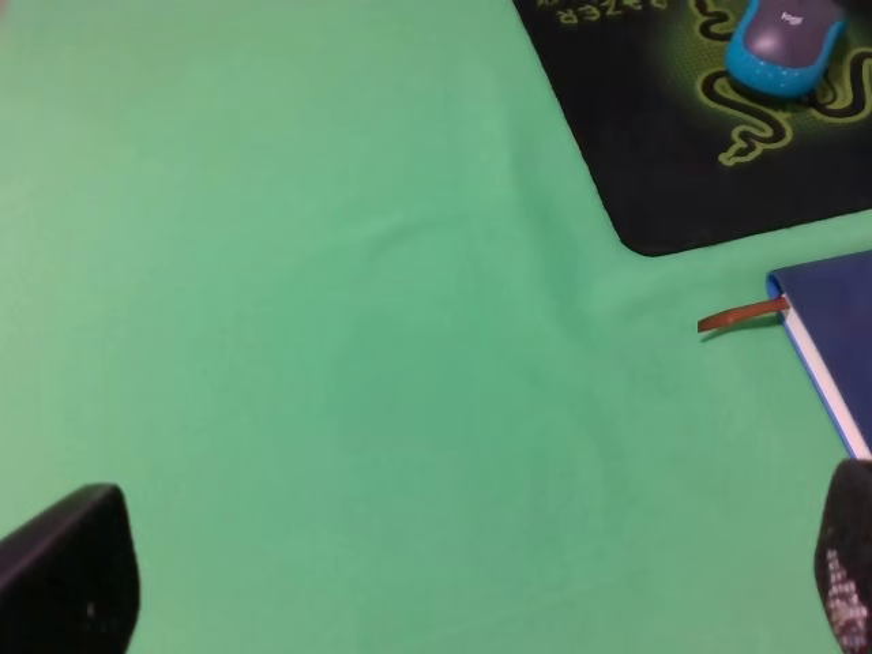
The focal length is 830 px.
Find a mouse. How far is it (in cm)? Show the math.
Pixel: (785, 42)
Edges: (740, 22), (829, 61)
Apparent span = √((829 - 740)² + (61 - 22)²) = 97 px
True span ≈ 5.4 cm
Depth = focal length × true span / apparent span = 830 × 5.4 / 97 = 46.2 cm
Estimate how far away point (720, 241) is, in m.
0.44
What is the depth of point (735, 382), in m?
0.40
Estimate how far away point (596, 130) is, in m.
0.48
